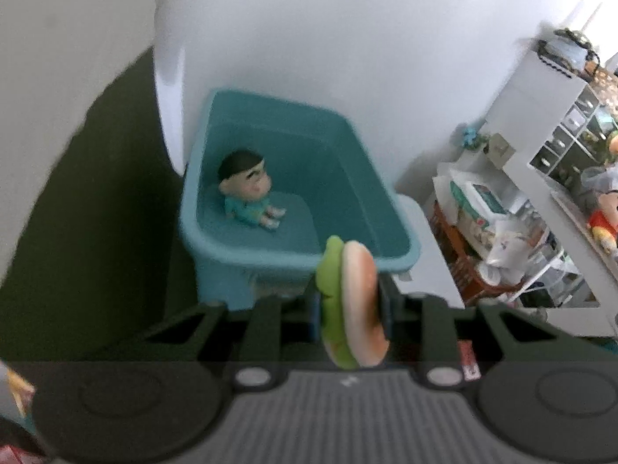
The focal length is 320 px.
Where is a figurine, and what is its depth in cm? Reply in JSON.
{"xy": [245, 184], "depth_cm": 36.4}
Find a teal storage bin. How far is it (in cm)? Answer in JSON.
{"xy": [330, 189], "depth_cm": 42.1}
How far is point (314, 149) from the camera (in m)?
0.439
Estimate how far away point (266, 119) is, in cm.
39.6
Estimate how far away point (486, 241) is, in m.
0.453
